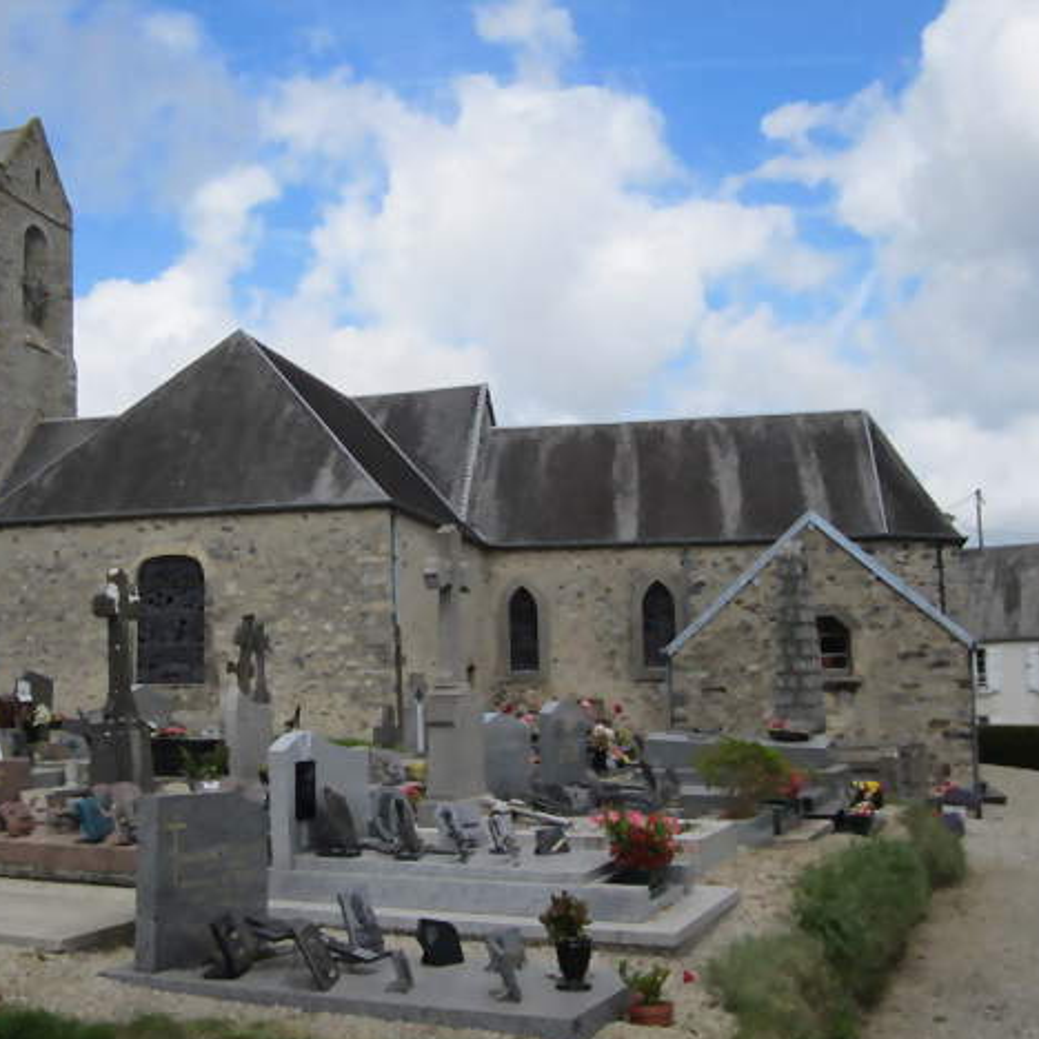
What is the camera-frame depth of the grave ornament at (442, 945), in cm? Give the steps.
Edges: (439, 919), (439, 967)
Physical size across the line of sight ~ 26.9 cm
Size in pixels = 967 - 919 = 48 px
Focal length ~ 1210 px
Depth = focal length * physical size / size in pixels = 1210 * 26.9 / 48 = 678.1 cm
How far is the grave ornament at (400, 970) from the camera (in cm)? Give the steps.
Edges: (400, 948), (400, 993)
Physical size across the line of sight ~ 23.4 cm
Size in pixels = 993 - 948 = 45 px
Depth = focal length * physical size / size in pixels = 1210 * 23.4 / 45 = 629.2 cm
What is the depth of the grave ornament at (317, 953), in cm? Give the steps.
Edges: (303, 924), (331, 988)
Physical size across the line of sight ~ 36.6 cm
Size in pixels = sqrt((331 - 303)**2 + (988 - 924)**2) = 70 px
Depth = focal length * physical size / size in pixels = 1210 * 36.6 / 70 = 632.7 cm
